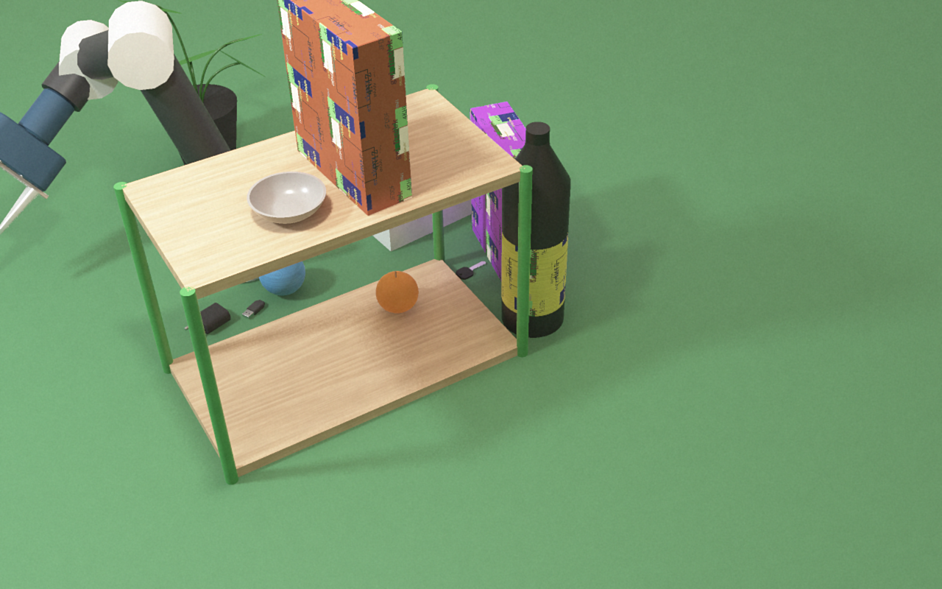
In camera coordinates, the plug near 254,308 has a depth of 1.59 m.
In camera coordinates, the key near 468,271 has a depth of 1.65 m.
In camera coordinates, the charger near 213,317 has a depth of 1.56 m.
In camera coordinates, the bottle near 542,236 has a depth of 1.43 m.
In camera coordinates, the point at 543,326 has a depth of 1.54 m.
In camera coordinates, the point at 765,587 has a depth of 1.24 m.
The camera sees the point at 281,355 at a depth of 1.51 m.
